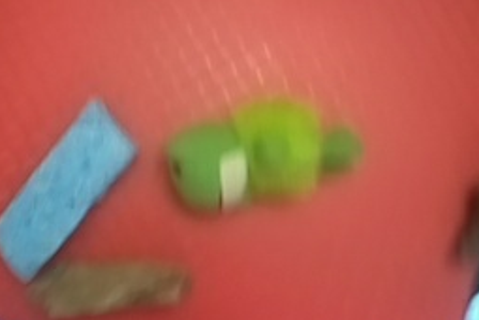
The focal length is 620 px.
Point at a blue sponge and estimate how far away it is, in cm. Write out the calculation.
Position in the image: (96, 149)
Edge pixels: (6, 258), (116, 125)
Apparent span = sqrt((116 - 6)^2 + (258 - 125)^2) = 173 px
Actual span ≈ 6.4 cm
Distance from the camera = focal length * actual span / apparent span = 620 * 6.4 / 173 = 22.9 cm
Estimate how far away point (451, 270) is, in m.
0.258
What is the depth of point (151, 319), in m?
0.245
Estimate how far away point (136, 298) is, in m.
0.232
